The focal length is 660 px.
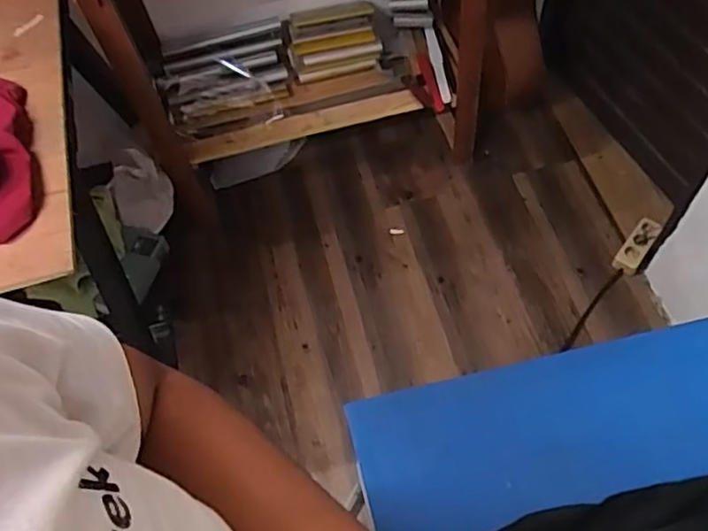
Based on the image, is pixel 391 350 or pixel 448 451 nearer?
pixel 448 451

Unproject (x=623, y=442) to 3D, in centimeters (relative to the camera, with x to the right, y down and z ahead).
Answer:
(28.6, 18.7, 70.4)

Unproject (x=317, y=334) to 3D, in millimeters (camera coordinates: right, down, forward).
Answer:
(-94, 176, 1699)

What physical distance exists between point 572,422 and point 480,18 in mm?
1110

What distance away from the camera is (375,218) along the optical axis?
1835mm

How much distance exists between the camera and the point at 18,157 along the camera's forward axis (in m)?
0.970

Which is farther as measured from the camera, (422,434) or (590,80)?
(590,80)

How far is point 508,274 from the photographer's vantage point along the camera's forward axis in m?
1.715

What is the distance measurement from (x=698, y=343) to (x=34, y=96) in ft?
3.400

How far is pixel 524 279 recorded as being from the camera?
5.603 feet

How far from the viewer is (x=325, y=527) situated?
0.396 m

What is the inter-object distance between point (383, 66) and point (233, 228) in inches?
24.49

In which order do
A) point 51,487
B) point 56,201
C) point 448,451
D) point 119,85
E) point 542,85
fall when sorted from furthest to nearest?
1. point 542,85
2. point 119,85
3. point 56,201
4. point 448,451
5. point 51,487

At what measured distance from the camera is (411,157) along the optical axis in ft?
6.255

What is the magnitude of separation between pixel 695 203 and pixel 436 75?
71.4cm

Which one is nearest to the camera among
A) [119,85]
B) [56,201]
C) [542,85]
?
[56,201]

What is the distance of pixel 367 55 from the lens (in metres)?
1.711

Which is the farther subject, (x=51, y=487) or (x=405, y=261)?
(x=405, y=261)

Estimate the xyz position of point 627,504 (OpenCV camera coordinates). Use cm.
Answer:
(27.4, 24.0, 66.7)

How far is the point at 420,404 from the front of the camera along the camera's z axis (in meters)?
0.719

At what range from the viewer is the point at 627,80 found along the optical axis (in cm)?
175.8

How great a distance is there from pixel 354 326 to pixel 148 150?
69.7 cm

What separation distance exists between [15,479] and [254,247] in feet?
5.406
